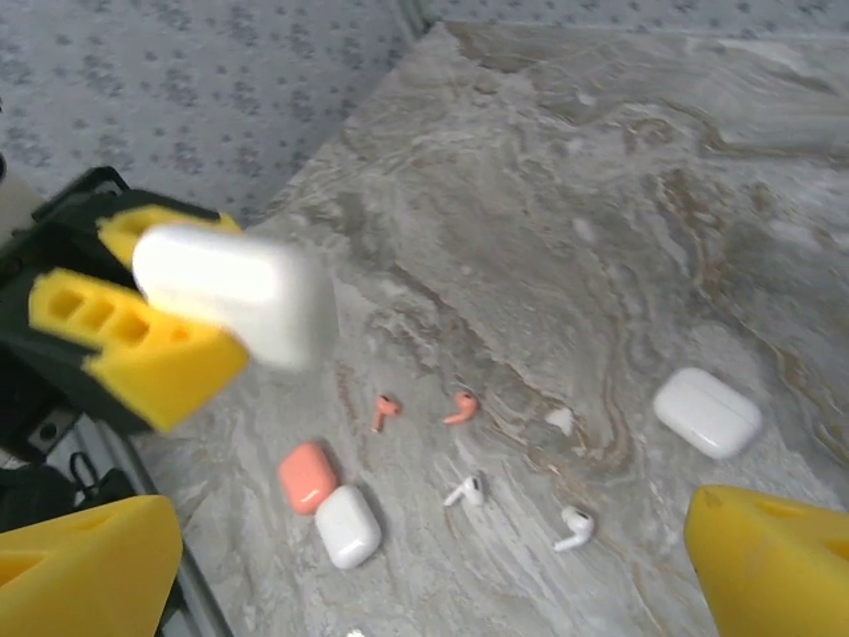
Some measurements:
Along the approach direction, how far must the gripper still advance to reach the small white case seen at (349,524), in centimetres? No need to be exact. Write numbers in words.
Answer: Twenty-two centimetres.
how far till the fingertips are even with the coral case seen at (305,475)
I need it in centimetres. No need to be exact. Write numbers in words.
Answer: Twenty-seven centimetres.
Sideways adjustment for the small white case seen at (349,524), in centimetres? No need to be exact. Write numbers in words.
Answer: Left by six centimetres.
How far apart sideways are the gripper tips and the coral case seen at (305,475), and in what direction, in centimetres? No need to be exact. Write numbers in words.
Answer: Left by ten centimetres.
